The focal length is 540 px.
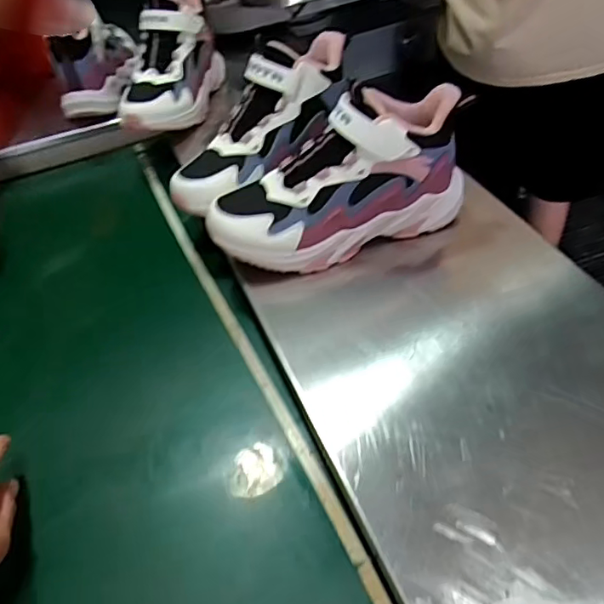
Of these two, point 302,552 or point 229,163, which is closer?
point 302,552

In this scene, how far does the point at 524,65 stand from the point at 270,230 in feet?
1.844

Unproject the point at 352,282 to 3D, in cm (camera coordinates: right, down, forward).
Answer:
(5.2, -2.0, 55.2)

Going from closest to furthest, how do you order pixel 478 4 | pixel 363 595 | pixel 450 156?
pixel 363 595, pixel 450 156, pixel 478 4

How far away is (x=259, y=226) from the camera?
0.510 m

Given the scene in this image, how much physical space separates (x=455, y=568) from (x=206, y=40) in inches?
29.55

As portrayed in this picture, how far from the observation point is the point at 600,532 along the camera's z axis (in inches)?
13.57

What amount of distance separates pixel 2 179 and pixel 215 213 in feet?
1.369

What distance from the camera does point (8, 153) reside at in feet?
2.450

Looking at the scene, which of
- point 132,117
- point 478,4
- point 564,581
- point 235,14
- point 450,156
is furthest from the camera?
point 235,14

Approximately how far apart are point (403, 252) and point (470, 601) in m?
0.333

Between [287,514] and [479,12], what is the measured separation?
0.784m

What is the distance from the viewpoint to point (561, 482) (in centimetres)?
36.6

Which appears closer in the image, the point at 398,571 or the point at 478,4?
the point at 398,571

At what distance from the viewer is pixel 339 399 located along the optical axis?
509 millimetres

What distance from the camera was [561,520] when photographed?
1.160 feet

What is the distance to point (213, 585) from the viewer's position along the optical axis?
0.372 m

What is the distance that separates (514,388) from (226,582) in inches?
10.16

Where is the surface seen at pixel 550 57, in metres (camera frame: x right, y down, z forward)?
(0.366, -0.359, 0.791)

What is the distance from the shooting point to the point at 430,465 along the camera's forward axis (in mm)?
386

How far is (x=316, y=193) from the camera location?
0.501 metres

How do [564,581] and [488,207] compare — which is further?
[488,207]

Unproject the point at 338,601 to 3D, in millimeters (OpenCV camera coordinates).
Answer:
(24, 203, 364)
